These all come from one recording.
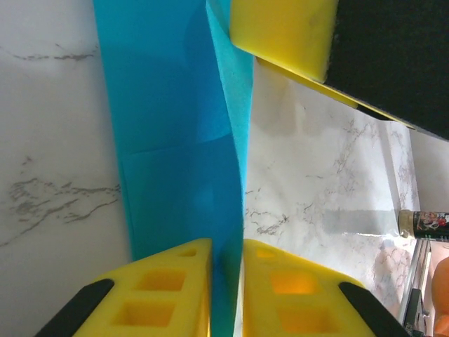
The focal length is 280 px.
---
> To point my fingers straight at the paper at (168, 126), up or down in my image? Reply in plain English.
To point right at the paper at (168, 126), the image-frame shift for the gripper is up.
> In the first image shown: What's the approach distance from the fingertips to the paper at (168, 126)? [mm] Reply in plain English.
The approach-axis offset between the TCP and the paper at (168, 126) is 19 mm.
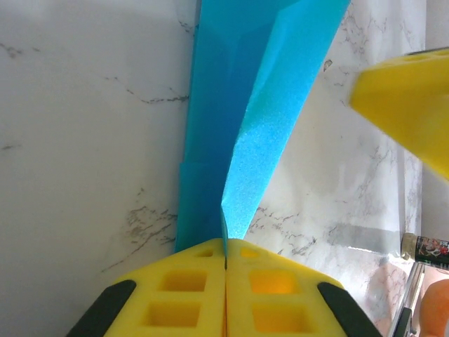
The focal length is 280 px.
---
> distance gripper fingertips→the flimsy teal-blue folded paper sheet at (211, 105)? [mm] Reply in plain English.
Measured at the fingertips, my distance to the flimsy teal-blue folded paper sheet at (211, 105) is 50 mm.
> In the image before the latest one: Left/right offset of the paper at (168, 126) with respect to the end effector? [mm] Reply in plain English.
The left/right displacement of the paper at (168, 126) relative to the tool tip is 20 mm left.
